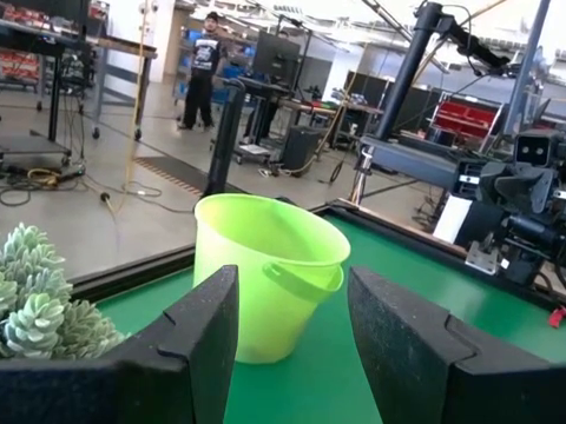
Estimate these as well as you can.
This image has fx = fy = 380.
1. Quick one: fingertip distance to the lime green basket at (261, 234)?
Roughly 32.0 cm.
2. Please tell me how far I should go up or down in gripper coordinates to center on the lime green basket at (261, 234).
Down by 11.1 cm.
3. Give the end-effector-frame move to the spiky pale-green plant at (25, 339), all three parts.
Left by 9.6 cm / down by 3.4 cm / forward by 1.7 cm.
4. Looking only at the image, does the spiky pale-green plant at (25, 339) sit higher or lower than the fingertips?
Lower.
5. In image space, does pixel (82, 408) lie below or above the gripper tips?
Below.
